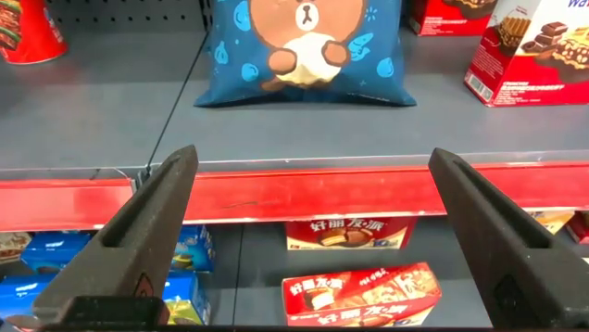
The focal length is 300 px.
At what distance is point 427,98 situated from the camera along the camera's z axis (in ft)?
1.012

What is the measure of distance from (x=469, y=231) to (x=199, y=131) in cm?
23.0

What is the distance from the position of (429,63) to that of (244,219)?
29.4 cm

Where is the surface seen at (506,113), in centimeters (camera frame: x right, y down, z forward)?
(20.1, -5.0, 28.6)

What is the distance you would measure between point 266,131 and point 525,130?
0.751 ft

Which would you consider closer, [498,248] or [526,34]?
[498,248]

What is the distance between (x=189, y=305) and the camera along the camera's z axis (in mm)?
482

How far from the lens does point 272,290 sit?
0.603 meters

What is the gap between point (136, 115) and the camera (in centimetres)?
29.1

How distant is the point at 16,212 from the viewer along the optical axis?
23.2 cm

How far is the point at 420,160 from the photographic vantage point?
24.3 centimetres

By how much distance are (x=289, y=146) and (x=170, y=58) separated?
239 millimetres

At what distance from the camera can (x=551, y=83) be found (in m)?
0.280

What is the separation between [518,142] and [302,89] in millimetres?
192

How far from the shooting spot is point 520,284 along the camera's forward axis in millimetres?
73

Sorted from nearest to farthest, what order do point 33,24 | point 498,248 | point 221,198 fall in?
point 498,248 < point 221,198 < point 33,24

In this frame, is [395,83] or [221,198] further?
[395,83]

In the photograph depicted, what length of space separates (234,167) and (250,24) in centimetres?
11.9

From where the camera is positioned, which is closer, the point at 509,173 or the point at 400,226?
the point at 509,173

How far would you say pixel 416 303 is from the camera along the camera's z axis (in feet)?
1.599

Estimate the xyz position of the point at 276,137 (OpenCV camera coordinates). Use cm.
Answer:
(-1.6, -2.4, 26.1)

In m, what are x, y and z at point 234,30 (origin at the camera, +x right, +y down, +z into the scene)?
(-0.050, -0.114, 0.254)

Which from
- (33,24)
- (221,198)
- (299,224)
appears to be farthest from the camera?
(299,224)
